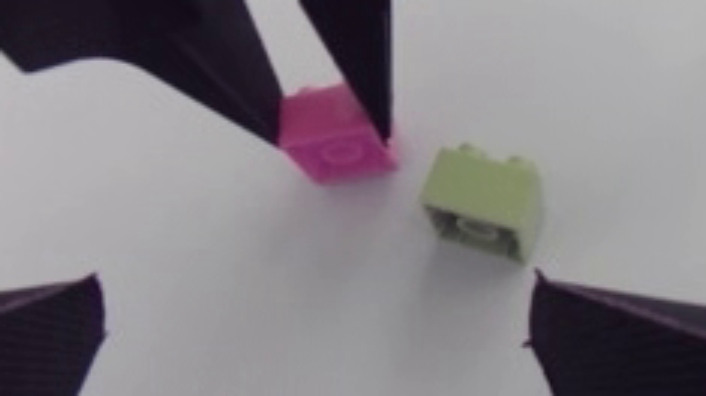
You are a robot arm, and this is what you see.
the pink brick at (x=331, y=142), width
Approximately 3.1 cm.
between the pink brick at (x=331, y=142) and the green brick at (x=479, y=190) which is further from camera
The pink brick.
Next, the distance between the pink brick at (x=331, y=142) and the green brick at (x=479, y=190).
Approximately 5.3 cm.
